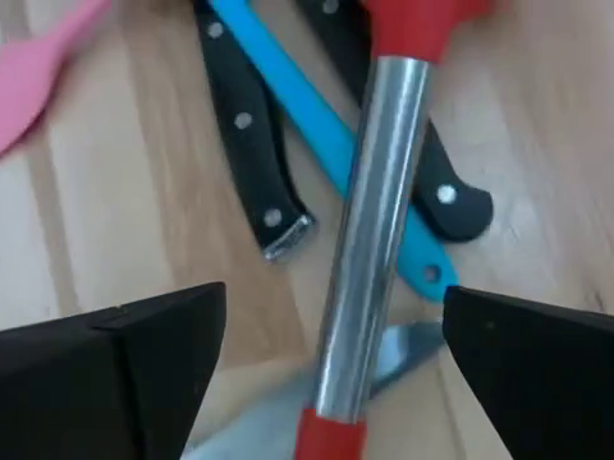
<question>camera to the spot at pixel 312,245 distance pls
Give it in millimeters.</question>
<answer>157</answer>
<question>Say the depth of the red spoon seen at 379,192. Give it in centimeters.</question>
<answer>11.9</answer>
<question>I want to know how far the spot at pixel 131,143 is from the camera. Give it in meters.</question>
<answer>0.174</answer>
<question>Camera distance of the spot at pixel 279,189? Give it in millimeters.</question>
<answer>148</answer>
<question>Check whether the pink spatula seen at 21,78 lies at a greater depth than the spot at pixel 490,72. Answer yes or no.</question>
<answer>Yes</answer>
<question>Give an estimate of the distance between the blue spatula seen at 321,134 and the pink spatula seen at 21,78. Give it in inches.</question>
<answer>5.8</answer>
